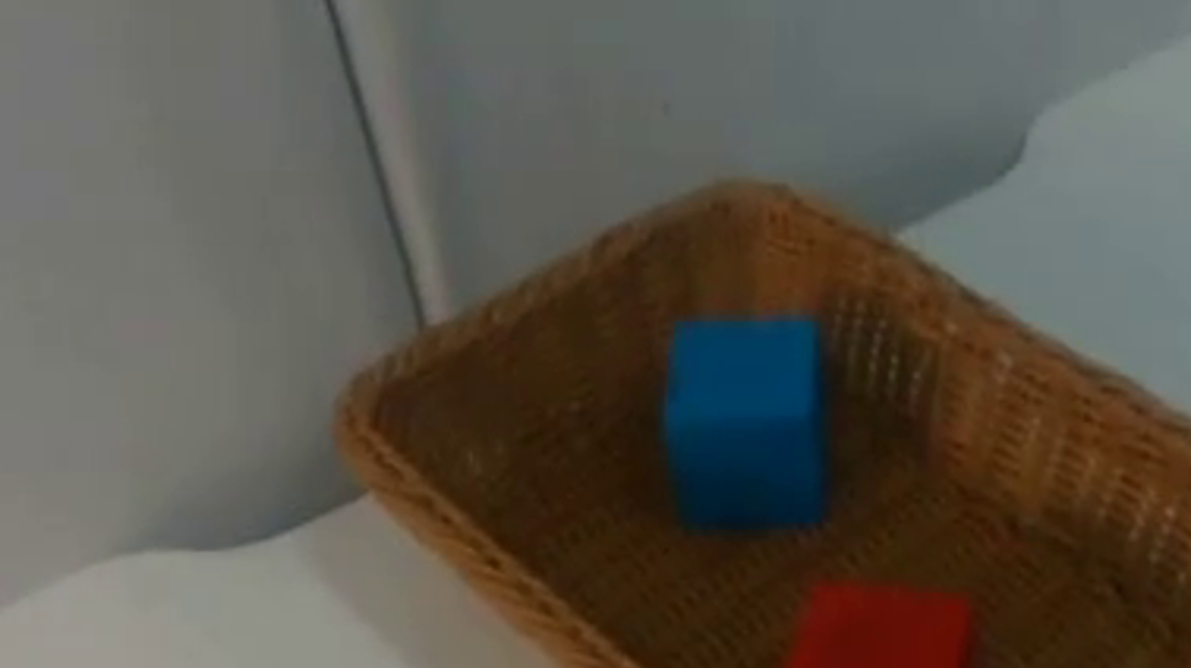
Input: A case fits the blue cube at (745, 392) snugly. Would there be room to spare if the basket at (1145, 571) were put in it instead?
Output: No.
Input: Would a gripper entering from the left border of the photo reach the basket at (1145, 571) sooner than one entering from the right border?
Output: No.
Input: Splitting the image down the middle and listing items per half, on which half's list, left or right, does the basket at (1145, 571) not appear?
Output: Left.
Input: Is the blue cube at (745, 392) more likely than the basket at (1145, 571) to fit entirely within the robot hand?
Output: Yes.
